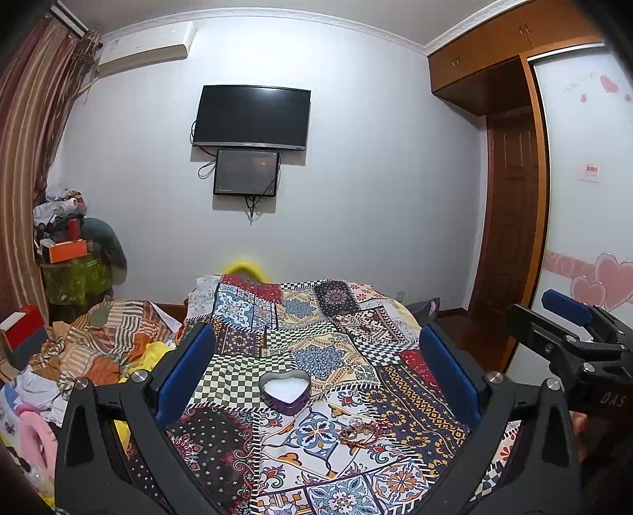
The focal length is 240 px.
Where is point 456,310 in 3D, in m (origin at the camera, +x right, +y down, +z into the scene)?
(1.405, 0.552, 2.122)

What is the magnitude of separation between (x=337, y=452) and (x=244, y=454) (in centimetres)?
13.7

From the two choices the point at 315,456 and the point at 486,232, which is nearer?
the point at 315,456

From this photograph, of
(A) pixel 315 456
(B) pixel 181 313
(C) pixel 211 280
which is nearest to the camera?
(A) pixel 315 456

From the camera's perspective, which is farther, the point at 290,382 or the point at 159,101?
the point at 159,101

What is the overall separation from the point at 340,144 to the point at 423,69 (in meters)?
1.18

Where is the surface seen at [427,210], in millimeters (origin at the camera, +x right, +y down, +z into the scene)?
(890, -360, 1805)

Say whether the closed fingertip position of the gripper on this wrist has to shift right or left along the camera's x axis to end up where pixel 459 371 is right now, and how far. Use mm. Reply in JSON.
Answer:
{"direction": "right", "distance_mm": 53}

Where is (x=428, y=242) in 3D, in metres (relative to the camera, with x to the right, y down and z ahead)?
(0.918, -0.107, 1.869)

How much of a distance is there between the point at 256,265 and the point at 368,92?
4.943ft

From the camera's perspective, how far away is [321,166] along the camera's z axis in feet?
5.07

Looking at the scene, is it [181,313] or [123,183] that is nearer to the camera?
[181,313]

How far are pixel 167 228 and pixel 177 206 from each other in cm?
16.9

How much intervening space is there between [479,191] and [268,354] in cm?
231.0

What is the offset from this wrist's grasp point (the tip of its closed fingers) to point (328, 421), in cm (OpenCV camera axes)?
(1.7, 22.3, 18.5)

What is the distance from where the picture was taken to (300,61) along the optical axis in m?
1.33

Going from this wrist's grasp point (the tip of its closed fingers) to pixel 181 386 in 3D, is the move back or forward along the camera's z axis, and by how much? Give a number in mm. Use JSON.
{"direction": "back", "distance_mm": 57}

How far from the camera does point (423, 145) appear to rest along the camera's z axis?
5.513 ft

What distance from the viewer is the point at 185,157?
4.345ft

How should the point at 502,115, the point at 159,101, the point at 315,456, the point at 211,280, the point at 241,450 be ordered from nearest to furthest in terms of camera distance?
1. the point at 315,456
2. the point at 241,450
3. the point at 211,280
4. the point at 159,101
5. the point at 502,115

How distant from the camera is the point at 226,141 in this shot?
1303 millimetres

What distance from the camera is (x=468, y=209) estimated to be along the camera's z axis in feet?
6.27

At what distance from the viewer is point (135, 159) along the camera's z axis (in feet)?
4.01

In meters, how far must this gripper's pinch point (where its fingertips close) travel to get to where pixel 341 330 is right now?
0.58

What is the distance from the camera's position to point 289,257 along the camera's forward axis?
1631mm

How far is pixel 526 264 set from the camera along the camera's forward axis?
1.40 meters

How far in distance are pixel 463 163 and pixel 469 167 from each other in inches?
3.16
